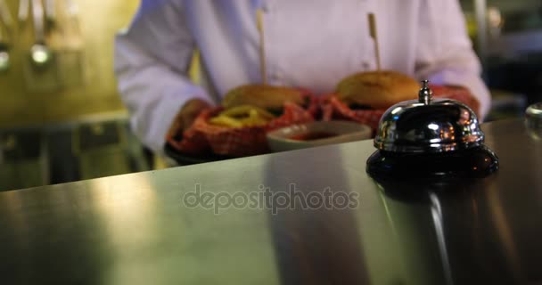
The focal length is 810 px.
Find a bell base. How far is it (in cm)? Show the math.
Pixel: (433, 164)
Edge pixels: (366, 166), (497, 162)
Size in pixels = √((497 - 366)² + (166 - 162)²) = 131 px
Physical size ≈ 8.9 cm
Depth = focal length · physical size / size in pixels = 810 · 8.9 / 131 = 55.0 cm
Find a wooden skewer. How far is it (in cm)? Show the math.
Pixel: (261, 45)
Edge pixels: (258, 9), (265, 84)
Size in pixels = √((265 - 258)² + (84 - 9)²) = 75 px
Physical size ≈ 9.1 cm
Depth = focal length · physical size / size in pixels = 810 · 9.1 / 75 = 98.3 cm
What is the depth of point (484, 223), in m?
0.48
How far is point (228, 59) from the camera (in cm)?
121.4
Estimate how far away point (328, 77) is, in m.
1.19
